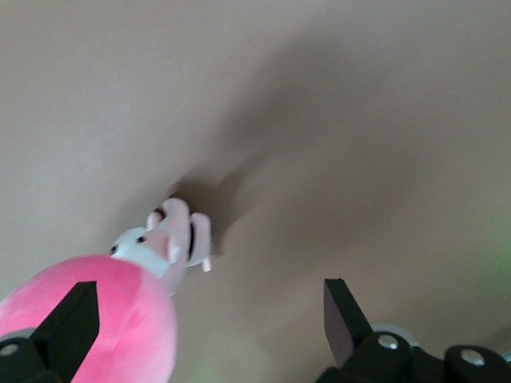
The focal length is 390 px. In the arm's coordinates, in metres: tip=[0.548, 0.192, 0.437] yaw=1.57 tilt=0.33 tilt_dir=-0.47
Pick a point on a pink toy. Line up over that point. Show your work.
Pink toy: pixel (133, 348)
Going straight down, the gripper lands at: (272, 67)
Offset right in the image: about -0.068 m
Offset up in the image: about -0.109 m
Image right, in the arm's axes = (cos(yaw), sin(yaw)) = (cos(1.57), sin(1.57)) = (0.001, 1.000)
Image up, in the arm's axes = (-sin(yaw), cos(yaw)) = (-1.000, 0.001)
Move = offset right * image right + offset up * image up = -0.068 * (0.001, 1.000) + (-0.109) * (-1.000, 0.001) = (0.109, -0.068) m
New position = tip + move = (0.548, 0.192) + (0.109, -0.068) = (0.657, 0.124) m
Distance to move = sqrt(0.109^2 + (-0.068)^2) = 0.128 m
Lined up already (within 0.02 m)? 0.128 >= 0.02, so no
